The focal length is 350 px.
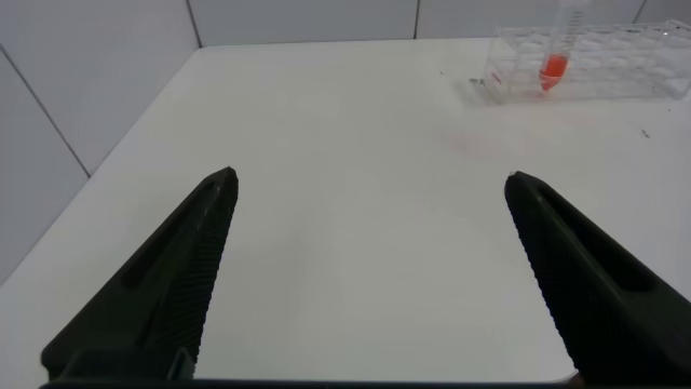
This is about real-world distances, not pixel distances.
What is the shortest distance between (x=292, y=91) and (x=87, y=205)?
279mm

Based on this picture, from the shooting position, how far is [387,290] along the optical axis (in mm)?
259

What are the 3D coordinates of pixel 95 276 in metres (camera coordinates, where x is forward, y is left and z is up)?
(0.277, 0.195, -0.066)

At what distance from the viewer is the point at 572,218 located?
0.089 m

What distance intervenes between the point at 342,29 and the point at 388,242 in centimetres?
46.4

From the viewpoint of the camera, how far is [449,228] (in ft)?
0.983

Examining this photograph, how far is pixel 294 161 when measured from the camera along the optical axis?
1.221 feet

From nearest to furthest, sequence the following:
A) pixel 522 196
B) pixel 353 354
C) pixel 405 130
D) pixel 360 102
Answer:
pixel 522 196, pixel 353 354, pixel 405 130, pixel 360 102

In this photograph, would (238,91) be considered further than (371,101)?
Yes

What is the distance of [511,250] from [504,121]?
196 millimetres

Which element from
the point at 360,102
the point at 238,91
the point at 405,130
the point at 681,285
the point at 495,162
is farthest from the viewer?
the point at 238,91

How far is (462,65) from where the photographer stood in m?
0.527

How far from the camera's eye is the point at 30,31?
30.2 centimetres

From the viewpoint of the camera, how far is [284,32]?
611mm

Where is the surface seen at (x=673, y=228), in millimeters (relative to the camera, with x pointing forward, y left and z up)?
(290, -281, -30)

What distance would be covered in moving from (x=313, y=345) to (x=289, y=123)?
0.893 feet

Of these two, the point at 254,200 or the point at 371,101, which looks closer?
the point at 254,200

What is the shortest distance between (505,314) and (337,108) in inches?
12.05

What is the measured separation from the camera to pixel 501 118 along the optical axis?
420 millimetres

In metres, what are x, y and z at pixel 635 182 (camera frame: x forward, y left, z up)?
(0.332, -0.285, 0.011)

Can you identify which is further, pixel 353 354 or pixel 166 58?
pixel 166 58

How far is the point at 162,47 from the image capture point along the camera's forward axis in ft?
1.646

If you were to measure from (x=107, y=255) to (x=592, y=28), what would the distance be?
30.29 inches
